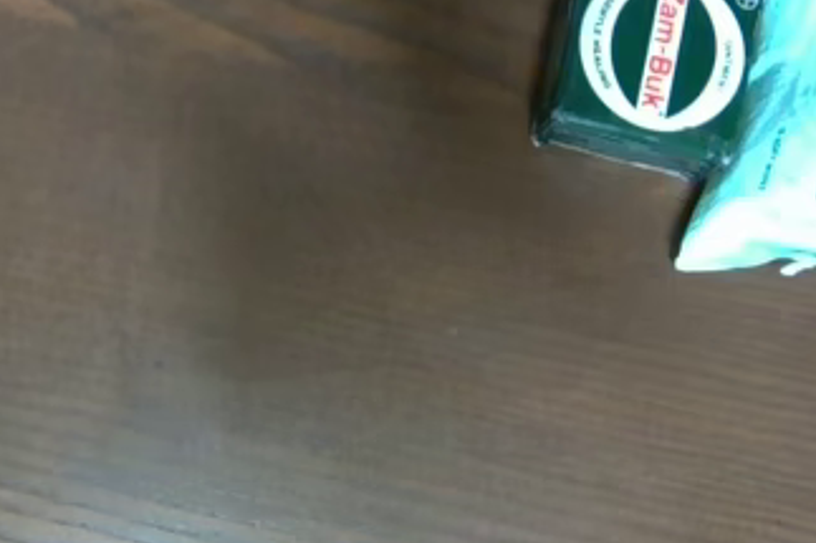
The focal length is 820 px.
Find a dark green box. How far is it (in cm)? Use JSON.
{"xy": [645, 64], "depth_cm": 26.6}
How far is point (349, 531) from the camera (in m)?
0.279
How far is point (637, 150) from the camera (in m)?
0.275
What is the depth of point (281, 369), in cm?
28.2
